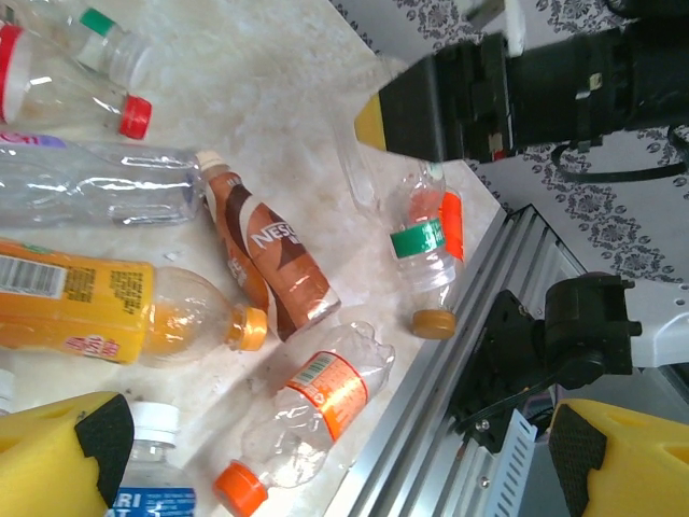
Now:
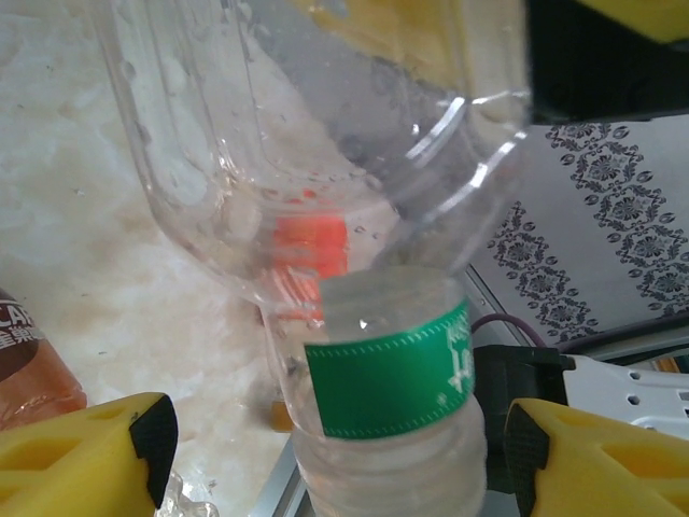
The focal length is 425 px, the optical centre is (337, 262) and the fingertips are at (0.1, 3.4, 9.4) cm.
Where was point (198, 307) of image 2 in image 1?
[363, 252]
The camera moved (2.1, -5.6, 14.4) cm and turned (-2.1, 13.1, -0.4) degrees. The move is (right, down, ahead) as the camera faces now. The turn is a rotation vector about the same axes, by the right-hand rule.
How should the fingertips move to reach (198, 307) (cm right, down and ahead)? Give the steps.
In image 1: (363, 252)
Lens distortion: small
Corrected for the turn = (363, 252) rotated by (2.1, -13.1, 0.4) degrees = (265, 236)
Disparity in y = 236 - 307 = -71 px
Pixels from centre = 236 - 262 = -26 px
Depth = (focal length × move down - pixels from centre × move ahead) / disparity = (425 × (-5.6) - (-26) × 14.4) / (-71) = (-2380 - (-374.4)) / (-71) = -2005.6 / (-71) = 28.2 cm
Right of the camera = (x - centre x) × depth / focal length = (198 - 337) × 28.2 / 425 = -9.2 cm
Down from the camera = (y - centre y) × depth / focal length = (307 - 262) × 28.2 / 425 = 3.0 cm
Offset = (right, down, depth) - fingertips = (-9.2, 3.0, 28.2) - (0.1, 3.4, 9.4) = (-9.3, -0.4, 18.8) cm
If I closed now, would that point be between the fingertips? no
